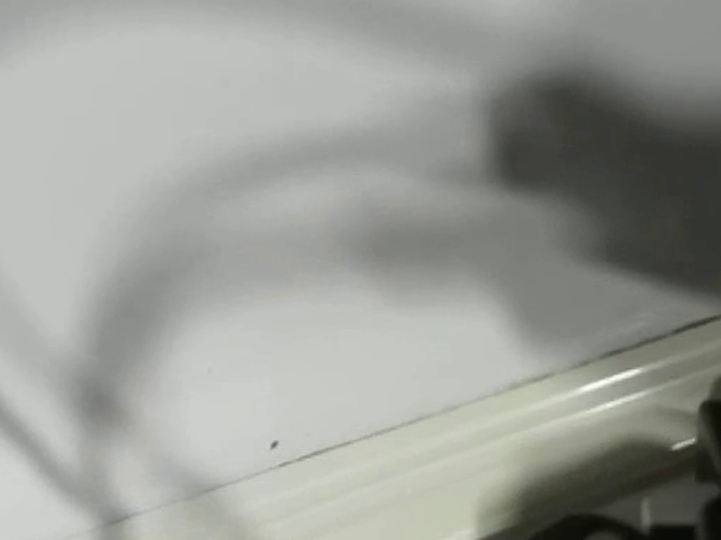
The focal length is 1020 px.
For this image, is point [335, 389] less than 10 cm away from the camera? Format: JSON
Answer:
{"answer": false}
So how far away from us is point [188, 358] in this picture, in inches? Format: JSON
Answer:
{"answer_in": 8.0}
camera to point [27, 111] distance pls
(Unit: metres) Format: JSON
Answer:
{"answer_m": 0.176}
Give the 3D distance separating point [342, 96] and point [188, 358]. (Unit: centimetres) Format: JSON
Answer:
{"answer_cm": 6.3}
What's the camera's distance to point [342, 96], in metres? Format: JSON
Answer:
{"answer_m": 0.168}
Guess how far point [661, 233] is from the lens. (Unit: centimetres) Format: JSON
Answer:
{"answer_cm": 17.7}
